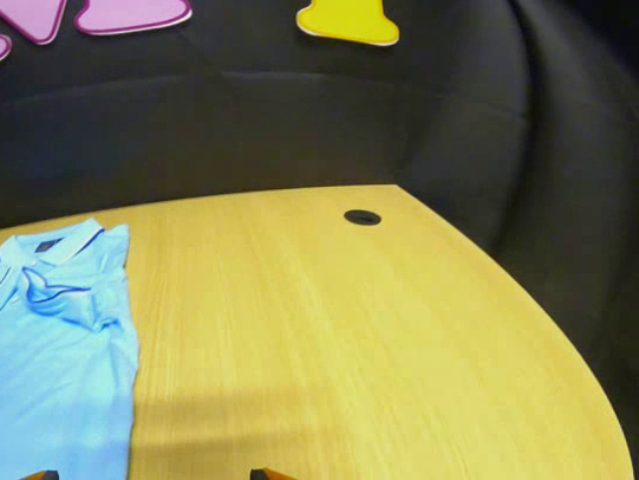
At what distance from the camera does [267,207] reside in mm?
576

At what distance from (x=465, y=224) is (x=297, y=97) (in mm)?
393

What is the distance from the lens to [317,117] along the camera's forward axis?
577 mm

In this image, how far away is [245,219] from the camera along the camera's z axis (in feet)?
1.748

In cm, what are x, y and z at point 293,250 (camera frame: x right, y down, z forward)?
(-3.1, 1.4, 45.6)

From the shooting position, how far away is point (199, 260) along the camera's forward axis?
1.392 feet

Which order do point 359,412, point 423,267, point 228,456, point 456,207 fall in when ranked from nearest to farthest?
1. point 228,456
2. point 359,412
3. point 423,267
4. point 456,207

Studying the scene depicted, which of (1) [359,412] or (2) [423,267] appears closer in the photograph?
(1) [359,412]

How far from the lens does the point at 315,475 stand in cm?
19.6

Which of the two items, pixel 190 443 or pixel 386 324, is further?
pixel 386 324

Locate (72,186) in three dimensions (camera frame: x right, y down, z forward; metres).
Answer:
(-0.379, -0.115, 0.509)

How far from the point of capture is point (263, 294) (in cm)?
36.9

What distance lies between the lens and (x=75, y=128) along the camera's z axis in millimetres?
450

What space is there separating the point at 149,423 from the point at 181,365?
0.065 meters

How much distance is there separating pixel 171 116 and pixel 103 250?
24.5 cm

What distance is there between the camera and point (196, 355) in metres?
0.283

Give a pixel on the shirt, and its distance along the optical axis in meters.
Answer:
[6,384], 0.211 meters

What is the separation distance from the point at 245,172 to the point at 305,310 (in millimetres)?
336
